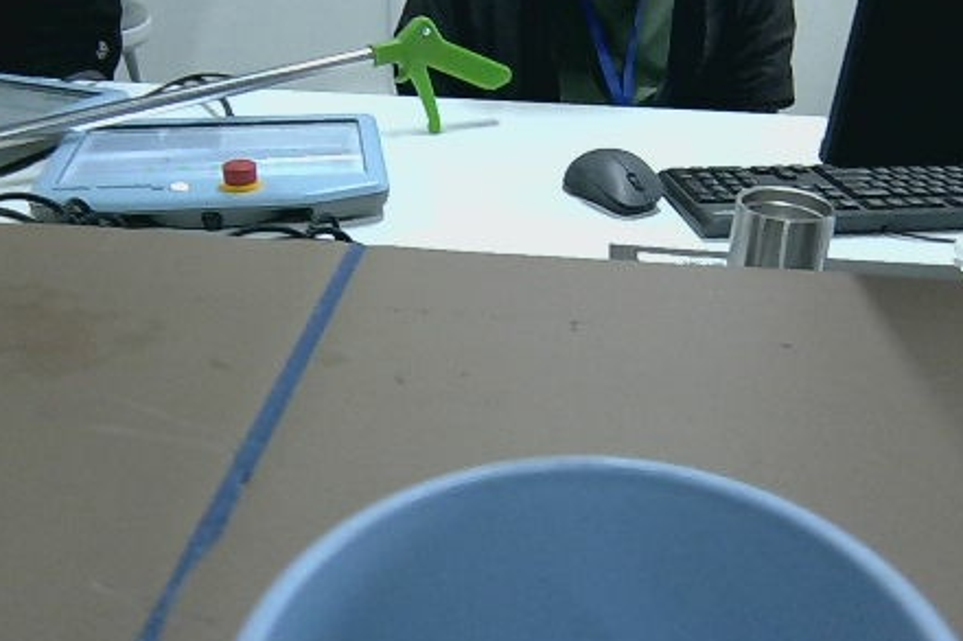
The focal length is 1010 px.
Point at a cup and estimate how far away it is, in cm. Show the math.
Position in the image: (780, 230)
Edges: (731, 224), (832, 230)
Size in pixels = √((832 − 731)² + (230 − 224)²) = 101 px
Physical size ≈ 5.6 cm
Distance = focal length × physical size / size in pixels = 1010 × 5.6 / 101 = 56.0 cm
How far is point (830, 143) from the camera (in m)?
0.605
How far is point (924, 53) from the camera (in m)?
0.579
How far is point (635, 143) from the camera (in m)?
1.092
